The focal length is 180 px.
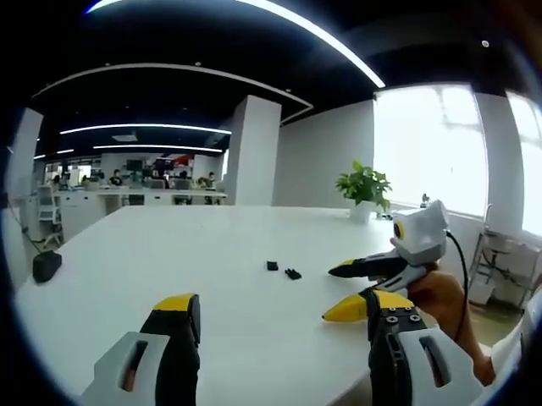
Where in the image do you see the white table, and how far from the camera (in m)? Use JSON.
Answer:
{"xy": [212, 245], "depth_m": 0.393}

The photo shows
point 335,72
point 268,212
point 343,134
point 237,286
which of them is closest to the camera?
point 237,286

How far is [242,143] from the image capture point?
3.248m

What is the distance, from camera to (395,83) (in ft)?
5.482

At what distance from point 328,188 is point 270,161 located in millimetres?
1399

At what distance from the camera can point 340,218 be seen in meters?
1.011

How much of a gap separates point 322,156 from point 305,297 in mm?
3216

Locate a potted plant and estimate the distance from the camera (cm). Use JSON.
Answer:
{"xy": [364, 186], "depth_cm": 97.9}

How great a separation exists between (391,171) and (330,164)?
1122 millimetres

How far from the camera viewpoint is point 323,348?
0.445 feet

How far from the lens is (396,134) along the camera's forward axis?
6.563 ft

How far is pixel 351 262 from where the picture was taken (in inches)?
10.99

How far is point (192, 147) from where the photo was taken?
4.805 meters

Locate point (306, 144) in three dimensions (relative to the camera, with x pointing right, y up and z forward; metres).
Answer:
(0.565, 1.407, 3.449)

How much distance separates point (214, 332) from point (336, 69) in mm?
3044

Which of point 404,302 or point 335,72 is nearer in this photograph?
point 404,302

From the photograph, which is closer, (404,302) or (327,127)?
(404,302)

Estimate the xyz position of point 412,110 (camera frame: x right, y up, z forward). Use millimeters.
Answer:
(1916, 1463, 1689)

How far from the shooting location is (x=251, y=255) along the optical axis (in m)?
0.366
